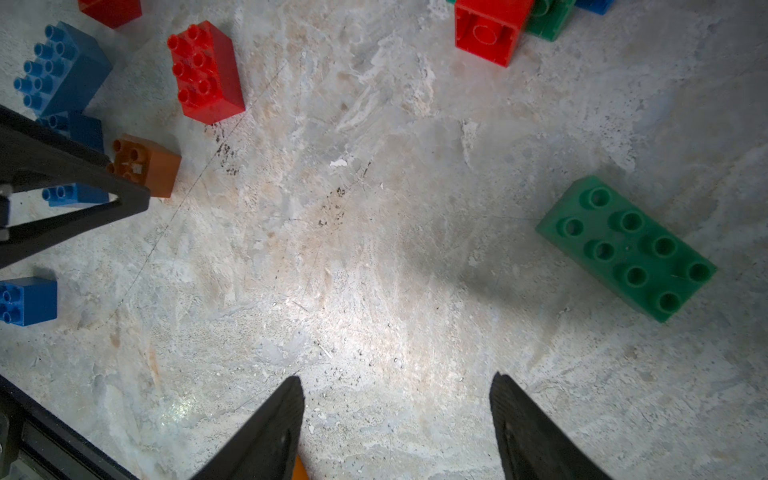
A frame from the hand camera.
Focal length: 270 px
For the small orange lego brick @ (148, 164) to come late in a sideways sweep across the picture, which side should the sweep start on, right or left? Right.
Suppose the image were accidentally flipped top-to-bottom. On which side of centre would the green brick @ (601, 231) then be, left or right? Right.
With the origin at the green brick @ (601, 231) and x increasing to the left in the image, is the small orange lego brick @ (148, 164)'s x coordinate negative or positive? Positive.
